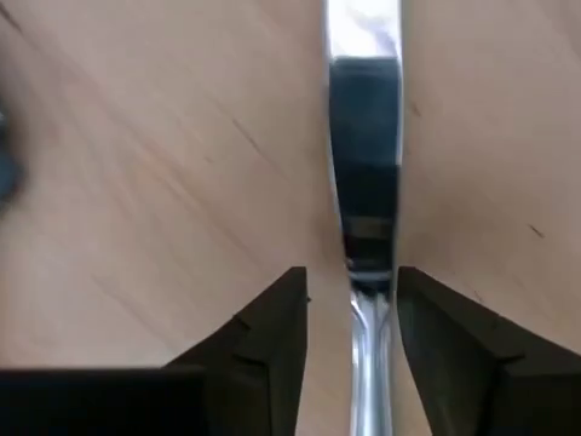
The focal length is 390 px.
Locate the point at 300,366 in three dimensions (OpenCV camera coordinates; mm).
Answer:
(3, 35, 94)

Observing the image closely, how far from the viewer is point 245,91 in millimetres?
107

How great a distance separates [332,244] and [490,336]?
55 mm

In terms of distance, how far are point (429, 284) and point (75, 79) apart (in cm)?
10.9

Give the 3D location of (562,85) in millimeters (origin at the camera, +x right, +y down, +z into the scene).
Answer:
(69, -34, 94)

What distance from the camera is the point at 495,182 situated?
0.102 m

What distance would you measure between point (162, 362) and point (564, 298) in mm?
126

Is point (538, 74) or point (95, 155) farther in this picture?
point (95, 155)

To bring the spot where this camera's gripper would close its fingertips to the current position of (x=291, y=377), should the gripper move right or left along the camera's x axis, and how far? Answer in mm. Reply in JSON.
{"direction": "left", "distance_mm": 19}

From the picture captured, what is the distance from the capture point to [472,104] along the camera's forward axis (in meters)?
0.099

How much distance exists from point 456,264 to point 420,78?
52mm

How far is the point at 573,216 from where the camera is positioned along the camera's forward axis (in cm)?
10.1

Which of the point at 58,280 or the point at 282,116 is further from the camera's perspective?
the point at 58,280

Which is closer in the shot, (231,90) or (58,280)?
(231,90)

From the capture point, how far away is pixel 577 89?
9.4cm

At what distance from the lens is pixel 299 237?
0.376ft

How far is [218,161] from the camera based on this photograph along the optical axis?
11.3 cm

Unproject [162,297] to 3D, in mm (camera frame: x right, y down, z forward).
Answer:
(-40, 25, 126)

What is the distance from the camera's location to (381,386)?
0.120m

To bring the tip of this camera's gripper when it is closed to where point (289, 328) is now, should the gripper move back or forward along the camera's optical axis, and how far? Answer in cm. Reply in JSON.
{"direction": "back", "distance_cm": 3.2}

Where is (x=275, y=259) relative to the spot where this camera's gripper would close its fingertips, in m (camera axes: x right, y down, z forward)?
(-0.023, -0.006, 0.009)

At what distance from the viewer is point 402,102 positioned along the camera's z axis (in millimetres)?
99

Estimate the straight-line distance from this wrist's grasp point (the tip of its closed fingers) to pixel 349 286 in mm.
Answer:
8

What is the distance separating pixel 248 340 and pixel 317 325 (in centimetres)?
5.8

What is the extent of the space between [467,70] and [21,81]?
0.400ft
